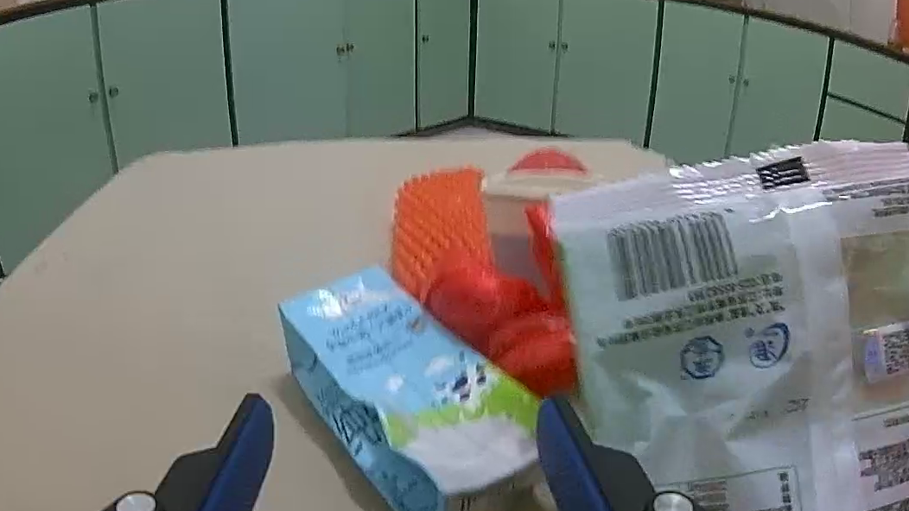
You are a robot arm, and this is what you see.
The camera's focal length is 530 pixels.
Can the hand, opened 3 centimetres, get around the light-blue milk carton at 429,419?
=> nope
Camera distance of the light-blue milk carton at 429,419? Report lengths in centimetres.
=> around 16.2 centimetres
